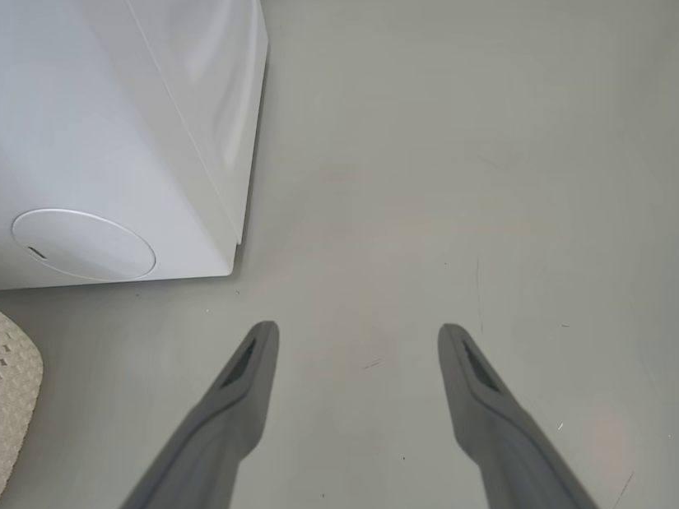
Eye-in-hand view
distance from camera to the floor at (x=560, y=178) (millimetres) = 432
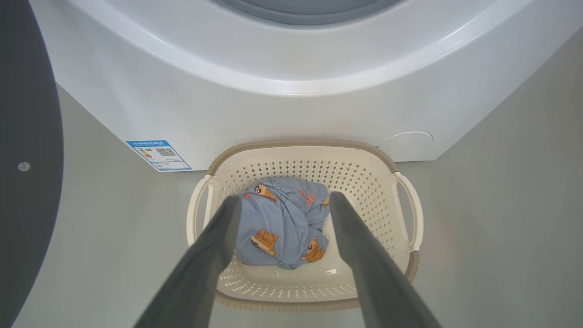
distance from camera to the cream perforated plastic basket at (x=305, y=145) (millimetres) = 359
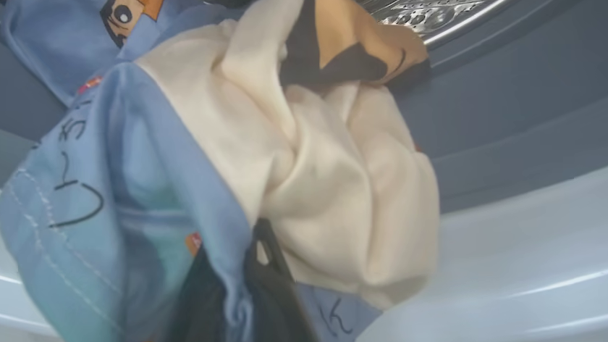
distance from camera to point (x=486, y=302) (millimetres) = 155
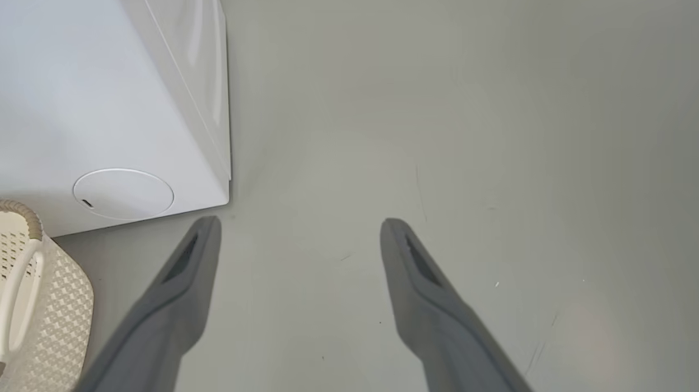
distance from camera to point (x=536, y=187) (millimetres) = 502
